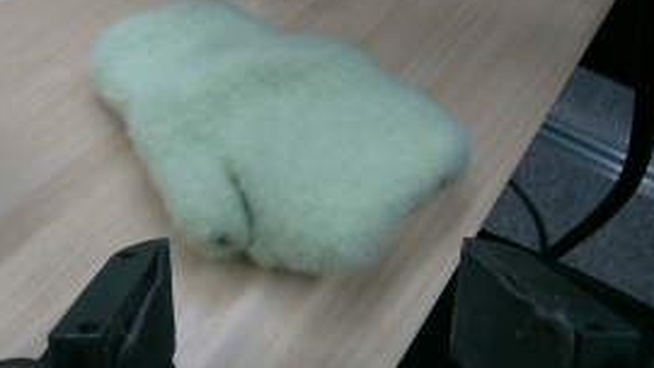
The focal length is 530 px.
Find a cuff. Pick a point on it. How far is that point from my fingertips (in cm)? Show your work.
Where the fingertips would meet: pixel (318, 272), depth ~ 11.4 cm
Cuff: pixel (366, 177), depth ~ 13.9 cm
Forward = object depth - fingertip depth = 13.9 - 11.4 = 2.5 cm
Right of the fingertips ~ 1.5 cm
Down from the fingertips ~ -2.3 cm
Total distance = sqrt(forward**2 + right**2 + down**2) = sqrt(2.5**2 + 1.5**2 + (-2.3)**2) = 3.7 cm
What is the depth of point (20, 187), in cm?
15.2
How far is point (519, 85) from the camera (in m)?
0.203
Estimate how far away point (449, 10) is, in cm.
22.6
